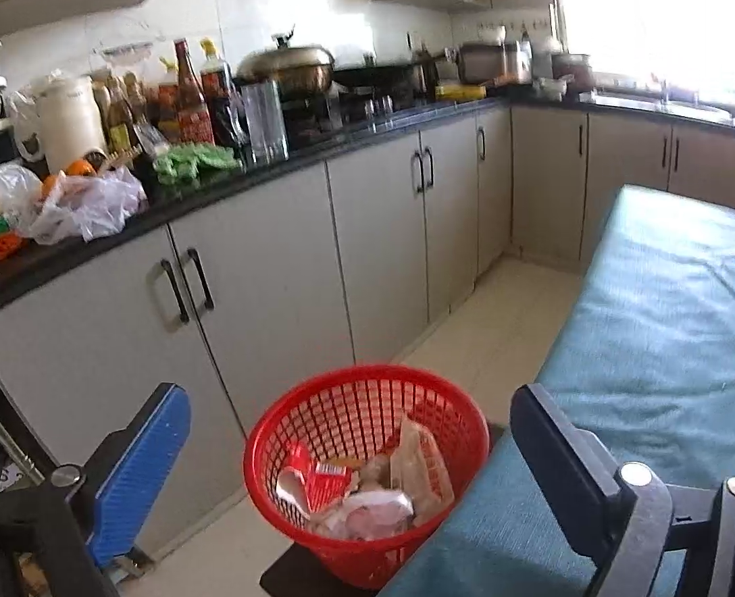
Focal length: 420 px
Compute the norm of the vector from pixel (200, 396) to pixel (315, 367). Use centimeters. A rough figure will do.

33 centimeters

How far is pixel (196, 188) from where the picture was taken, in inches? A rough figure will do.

26 inches

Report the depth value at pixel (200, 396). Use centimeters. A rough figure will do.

78 centimeters

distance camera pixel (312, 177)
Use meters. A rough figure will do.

0.86 meters

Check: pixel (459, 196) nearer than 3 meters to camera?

Yep

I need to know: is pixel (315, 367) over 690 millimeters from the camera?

Yep

